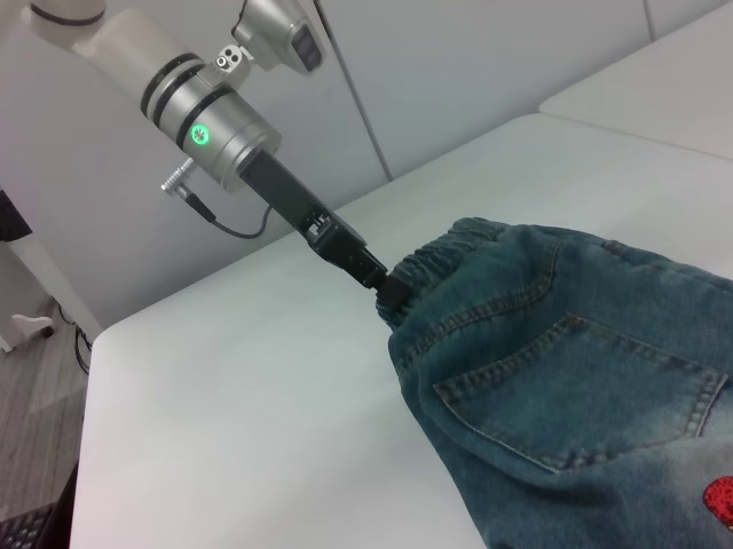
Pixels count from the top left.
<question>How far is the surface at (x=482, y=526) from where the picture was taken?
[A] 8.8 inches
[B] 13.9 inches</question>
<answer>[B]</answer>
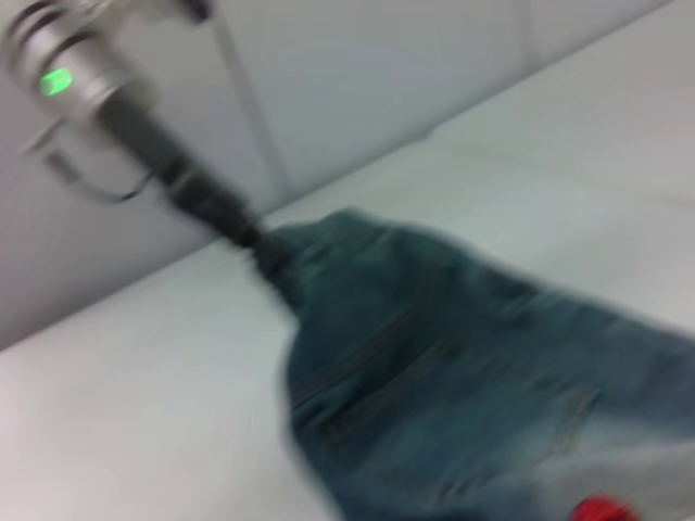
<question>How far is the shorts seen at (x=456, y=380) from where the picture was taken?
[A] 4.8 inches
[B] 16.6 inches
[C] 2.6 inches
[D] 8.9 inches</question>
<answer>[B]</answer>
